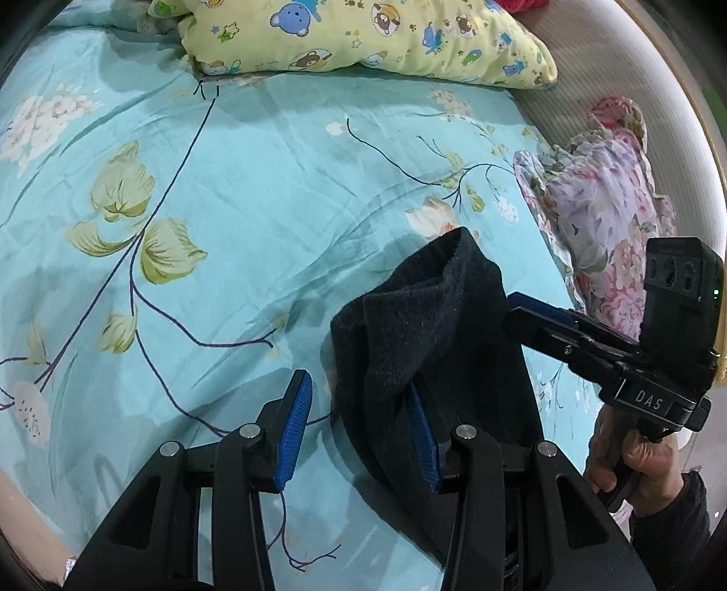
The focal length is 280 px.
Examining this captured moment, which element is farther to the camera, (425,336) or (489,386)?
(489,386)

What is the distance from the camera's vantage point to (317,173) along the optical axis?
150mm

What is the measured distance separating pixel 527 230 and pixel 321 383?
292 mm

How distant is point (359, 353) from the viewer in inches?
4.87

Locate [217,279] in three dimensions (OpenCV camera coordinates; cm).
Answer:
(-6.3, -1.1, 11.4)

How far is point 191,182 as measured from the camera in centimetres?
11.2

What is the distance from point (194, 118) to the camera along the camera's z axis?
0.373ft

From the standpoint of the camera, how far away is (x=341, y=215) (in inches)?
6.00

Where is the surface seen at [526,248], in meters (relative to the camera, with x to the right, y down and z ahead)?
(0.189, -0.064, 0.269)

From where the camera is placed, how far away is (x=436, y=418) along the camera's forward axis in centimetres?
8.6

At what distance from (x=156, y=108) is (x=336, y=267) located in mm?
150

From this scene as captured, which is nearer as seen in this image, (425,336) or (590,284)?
(425,336)

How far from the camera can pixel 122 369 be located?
86 mm

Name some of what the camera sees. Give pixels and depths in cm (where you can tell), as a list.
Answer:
- yellow cartoon pillow [363, 36]
- floral pillow [604, 218]
- black pants [445, 328]
- turquoise flowered bedsheet [226, 204]: 12.1 cm

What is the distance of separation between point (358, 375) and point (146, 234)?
0.12 meters

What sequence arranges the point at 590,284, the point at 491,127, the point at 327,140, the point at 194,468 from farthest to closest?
the point at 590,284 → the point at 491,127 → the point at 327,140 → the point at 194,468

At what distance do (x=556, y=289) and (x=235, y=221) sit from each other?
361mm

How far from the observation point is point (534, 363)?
244 mm
